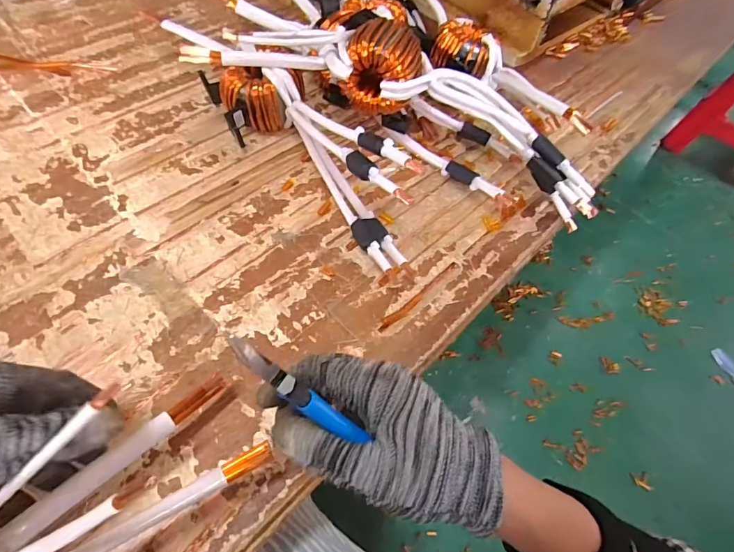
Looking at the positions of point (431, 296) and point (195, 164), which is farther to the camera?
point (195, 164)

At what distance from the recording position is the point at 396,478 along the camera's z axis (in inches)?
7.97

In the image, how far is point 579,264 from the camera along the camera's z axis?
4.420 feet

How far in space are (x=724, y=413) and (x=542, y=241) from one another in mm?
1155

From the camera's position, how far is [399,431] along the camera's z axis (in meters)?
0.21

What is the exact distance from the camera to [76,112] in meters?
0.45

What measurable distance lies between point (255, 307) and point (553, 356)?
1040 mm

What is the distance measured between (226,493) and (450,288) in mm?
236

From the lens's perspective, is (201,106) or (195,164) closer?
(195,164)

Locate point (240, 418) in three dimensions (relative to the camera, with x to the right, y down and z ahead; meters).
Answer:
(-0.089, 0.100, 0.300)

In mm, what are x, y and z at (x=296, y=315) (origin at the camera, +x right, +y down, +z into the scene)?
(-58, 32, 350)

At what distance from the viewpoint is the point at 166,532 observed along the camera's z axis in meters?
0.26

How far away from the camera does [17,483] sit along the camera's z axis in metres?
0.19

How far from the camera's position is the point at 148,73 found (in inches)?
19.83

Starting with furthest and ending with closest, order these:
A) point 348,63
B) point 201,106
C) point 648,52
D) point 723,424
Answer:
point 723,424 → point 648,52 → point 201,106 → point 348,63

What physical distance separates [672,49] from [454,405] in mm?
857

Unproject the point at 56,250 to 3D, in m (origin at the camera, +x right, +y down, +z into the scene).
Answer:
(-0.266, -0.022, 0.357)

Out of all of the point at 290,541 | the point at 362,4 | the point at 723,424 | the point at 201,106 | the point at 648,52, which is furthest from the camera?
the point at 723,424

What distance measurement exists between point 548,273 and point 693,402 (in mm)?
503

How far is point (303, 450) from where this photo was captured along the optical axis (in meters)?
0.21

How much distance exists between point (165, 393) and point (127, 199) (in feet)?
0.65

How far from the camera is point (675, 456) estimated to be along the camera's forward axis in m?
1.25

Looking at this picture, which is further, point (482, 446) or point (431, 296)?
point (431, 296)
